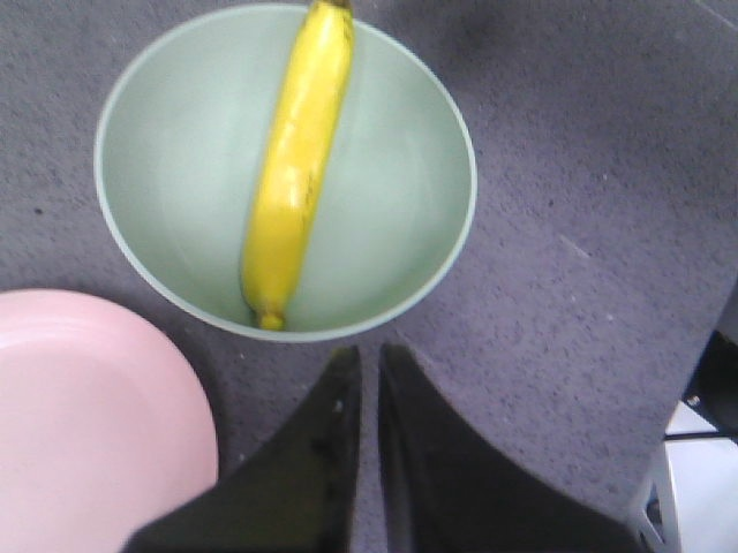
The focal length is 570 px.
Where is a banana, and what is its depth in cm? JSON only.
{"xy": [298, 161], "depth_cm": 33.0}
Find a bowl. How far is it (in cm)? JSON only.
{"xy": [174, 151], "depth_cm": 33.8}
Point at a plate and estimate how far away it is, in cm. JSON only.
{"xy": [81, 427], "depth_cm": 30.7}
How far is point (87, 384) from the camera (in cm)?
31.4
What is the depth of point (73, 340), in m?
0.317
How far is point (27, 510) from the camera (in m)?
0.289
